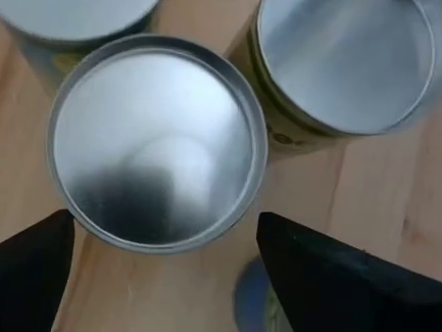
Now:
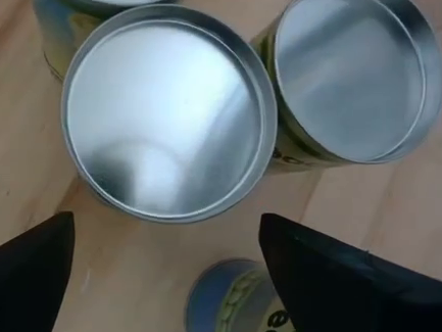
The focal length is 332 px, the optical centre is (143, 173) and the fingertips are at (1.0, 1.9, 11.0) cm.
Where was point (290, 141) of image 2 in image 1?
[296, 126]
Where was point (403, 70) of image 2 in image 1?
[406, 25]
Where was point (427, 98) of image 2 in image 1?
[437, 47]
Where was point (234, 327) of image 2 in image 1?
[280, 324]
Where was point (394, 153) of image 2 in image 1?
[412, 115]
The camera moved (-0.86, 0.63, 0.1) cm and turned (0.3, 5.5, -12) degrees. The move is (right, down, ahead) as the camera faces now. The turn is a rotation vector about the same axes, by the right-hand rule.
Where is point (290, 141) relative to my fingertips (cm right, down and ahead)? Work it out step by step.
Same point in image 1: (296, 126)
Lens distortion: small
With the camera's turn undone = (296, 126) rotated by (-0.3, -5.5, 12) degrees = (265, 158)
Parallax in x = 265 − 290 = -25 px
Pixels from centre = 265 − 143 = 122 px
Depth = (focal length × move right − pixels from centre × move ahead) ÷ parallax = (332 × (-0.86) − 122 × 0.1) ÷ (-25) = (-285.52 − 12.2) ÷ (-25) = -297.72 ÷ (-25) = 11.9 cm
Right of the camera = (x − centre x) × depth ÷ focal length = (290 − 143) × 11.9 ÷ 332 = 5.3 cm
Down from the camera = (y − centre y) × depth ÷ focal length = (141 − 173) × 11.9 ÷ 332 = -1.1 cm
Offset = (right, down, depth) − fingertips = (5.3, -1.1, 11.9) − (1.0, 1.9, 11.0) = (4.3, -3.0, 0.9) cm
Between the fingers? no
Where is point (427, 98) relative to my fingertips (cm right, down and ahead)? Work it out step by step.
Same point in image 1: (437, 47)
Lens distortion: small
With the camera's turn undone = (437, 47) rotated by (-0.3, -5.5, 12) degrees = (402, 114)
Parallax in x = 402 − 427 = -25 px
Pixels from centre = 402 − 143 = 259 px
Depth = (focal length × move right − pixels from centre × move ahead) ÷ parallax = (332 × (-0.86) − 259 × 0.1) ÷ (-25) = (-285.52 − 25.9) ÷ (-25) = -311.42 ÷ (-25) = 12.5 cm
Right of the camera ≈ 10.9 cm
Down from the camera ≈ -2.9 cm
Offset = (right, down, depth) − fingertips = (10.9, -2.9, 12.5) − (1.0, 1.9, 11.0) = (9.9, -4.8, 1.5) cm
Between the fingers? no
